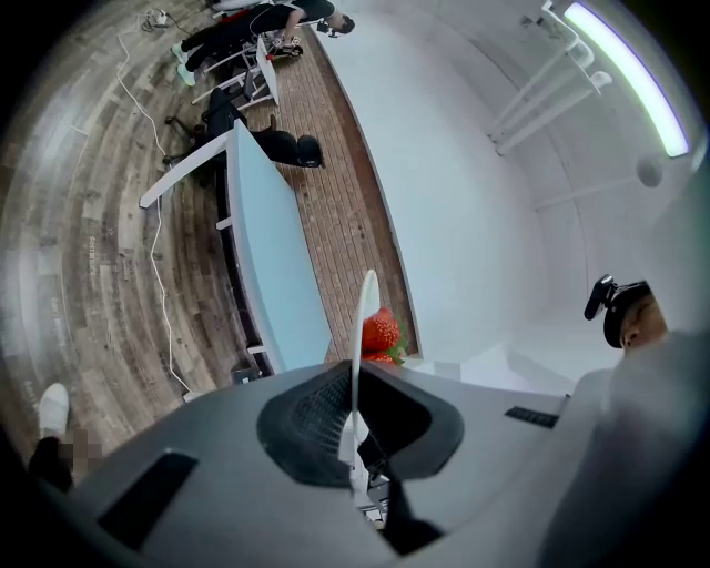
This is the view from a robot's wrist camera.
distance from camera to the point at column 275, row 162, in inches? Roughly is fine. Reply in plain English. Its depth is about 46 inches.
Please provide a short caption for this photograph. Fisheye gripper view of a workroom
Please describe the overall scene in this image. A wide fisheye view, tilted on its side, shows a room with wood-look flooring, white walls and a bright light fixture. A grey gripper fills the lower part of the frame, with red, strawberry-like items just beyond it. People wearing dark headgear, a light-coloured table and a long white cable are also visible.
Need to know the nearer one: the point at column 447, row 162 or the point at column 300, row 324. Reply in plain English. The point at column 300, row 324 is closer.
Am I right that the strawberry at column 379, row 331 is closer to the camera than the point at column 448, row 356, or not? Yes.
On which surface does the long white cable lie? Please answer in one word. Floor
